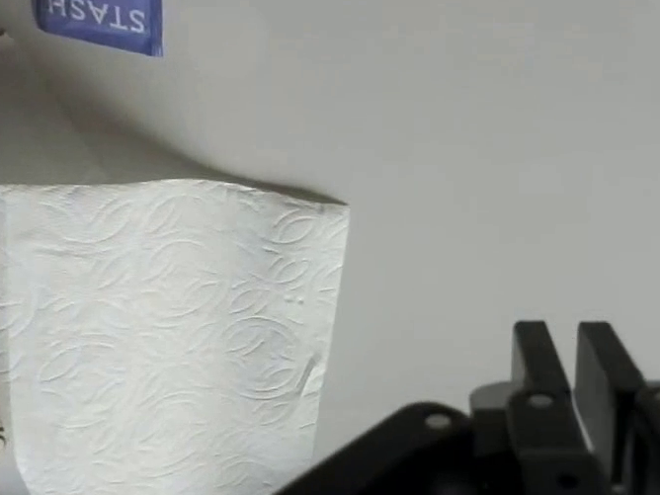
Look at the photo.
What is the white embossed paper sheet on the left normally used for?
It is normally used for wiping up spills or drying hands.
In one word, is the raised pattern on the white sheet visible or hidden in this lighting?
Visible
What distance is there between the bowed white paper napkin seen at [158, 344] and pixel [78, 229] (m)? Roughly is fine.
0.09m
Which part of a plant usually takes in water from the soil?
The roots
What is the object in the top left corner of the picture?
A blue packet marked STASH
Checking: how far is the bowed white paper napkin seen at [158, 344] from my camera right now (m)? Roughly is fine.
0.44m
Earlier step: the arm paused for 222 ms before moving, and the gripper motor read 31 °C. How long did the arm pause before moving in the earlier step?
The arm paused for 222 ms.
